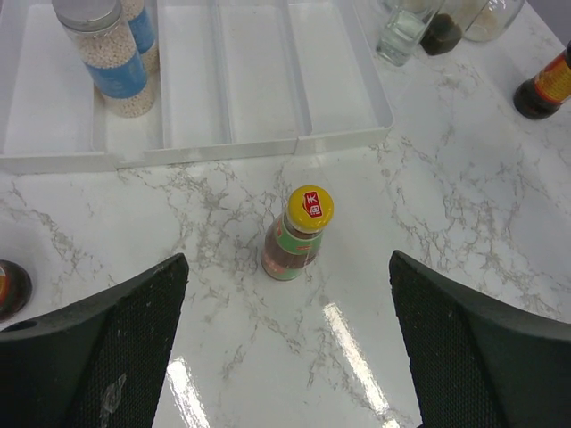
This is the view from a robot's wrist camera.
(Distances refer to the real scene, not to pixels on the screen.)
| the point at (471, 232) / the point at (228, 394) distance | 36.5 centimetres |
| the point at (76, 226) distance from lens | 40.4 centimetres |
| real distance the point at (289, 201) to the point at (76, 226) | 29.6 centimetres |
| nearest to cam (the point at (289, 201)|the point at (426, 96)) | the point at (289, 201) |
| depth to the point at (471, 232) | 46.7 centimetres |
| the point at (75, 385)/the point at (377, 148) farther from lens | the point at (377, 148) |
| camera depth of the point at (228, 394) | 36.9 centimetres |
